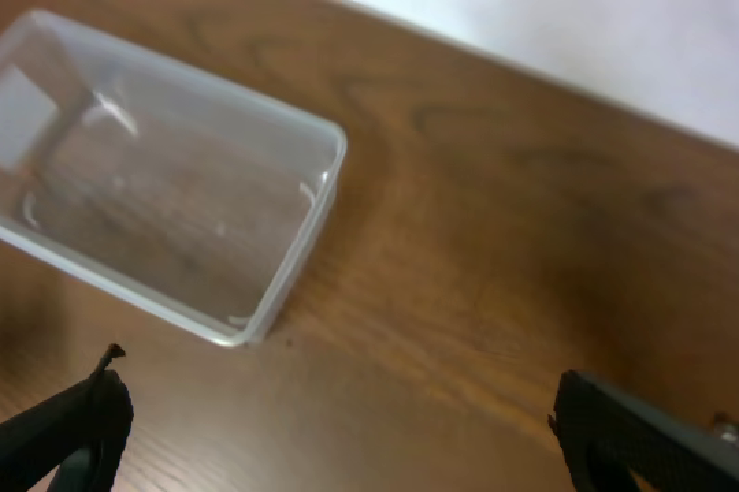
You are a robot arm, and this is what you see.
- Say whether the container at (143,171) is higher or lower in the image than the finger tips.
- The container at (143,171) is higher in the image.
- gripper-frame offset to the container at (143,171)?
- It's 7.9 in to the left, 1.9 in down and 14.4 in forward.
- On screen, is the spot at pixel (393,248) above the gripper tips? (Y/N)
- Y.
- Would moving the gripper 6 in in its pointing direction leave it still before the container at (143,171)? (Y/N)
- Y.
